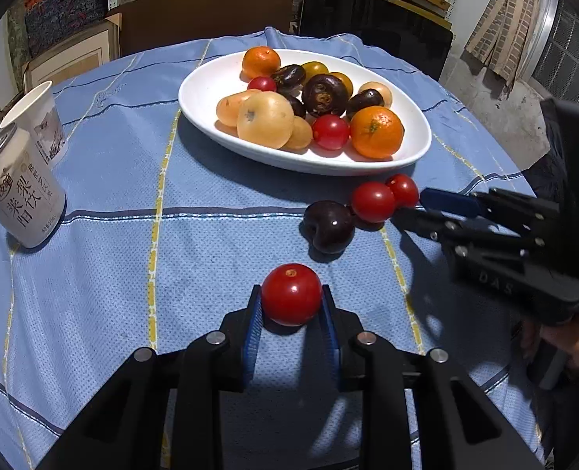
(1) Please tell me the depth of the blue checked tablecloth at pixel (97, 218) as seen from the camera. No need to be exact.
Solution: Around 14 cm.
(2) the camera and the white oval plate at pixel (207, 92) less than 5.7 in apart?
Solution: no
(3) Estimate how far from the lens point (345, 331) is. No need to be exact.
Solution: Approximately 8 cm.
